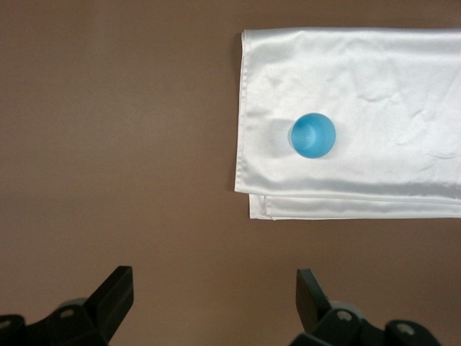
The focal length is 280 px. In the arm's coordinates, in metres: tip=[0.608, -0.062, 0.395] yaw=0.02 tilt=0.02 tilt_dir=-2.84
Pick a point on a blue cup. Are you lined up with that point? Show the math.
Blue cup: pixel (312, 135)
Where the gripper would land: (231, 188)
Gap right in the picture ≈ 0.136 m
Gap up in the picture ≈ 0.097 m
Picture right, in the arm's axes = (cos(yaw), sin(yaw)) = (cos(0.02), sin(0.02)) = (1.000, 0.020)
Picture up, in the arm's axes = (-sin(yaw), cos(yaw)) = (-0.020, 1.000)
Move = gap right × picture right + gap up × picture up = 0.136 × (1.000, 0.020) + 0.097 × (-0.020, 1.000) = (0.134, 0.100) m
New position = tip + move = (0.608, -0.062) + (0.134, 0.100) = (0.742, 0.038) m
Length of the move = √(0.134² + 0.100²) = 0.167 m
Lined up (within 0.02 m)? 0.167 ≥ 0.02, so no
